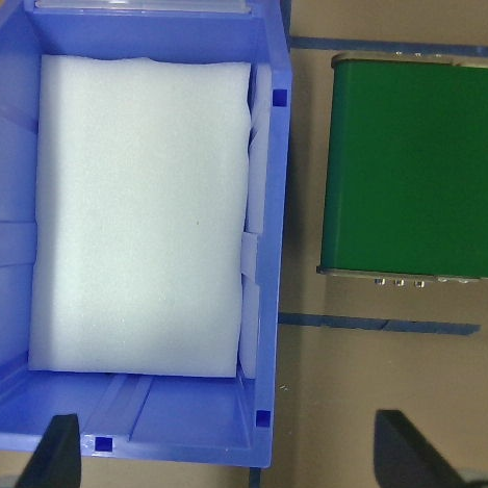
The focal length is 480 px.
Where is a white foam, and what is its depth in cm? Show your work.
Position in the image: (143, 161)
Opposite edges: (133, 373), (147, 59)
Span in the image = sqrt((147 - 133)^2 + (373 - 59)^2) = 314 px
Real span ≈ 24.8 cm
Distance = focal length * real span / span in the image = 480 * 24.8 / 314 = 37.9 cm
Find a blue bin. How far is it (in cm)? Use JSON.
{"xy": [177, 418], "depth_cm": 32.1}
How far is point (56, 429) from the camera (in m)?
0.129
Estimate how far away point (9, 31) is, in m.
0.327
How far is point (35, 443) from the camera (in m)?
0.292
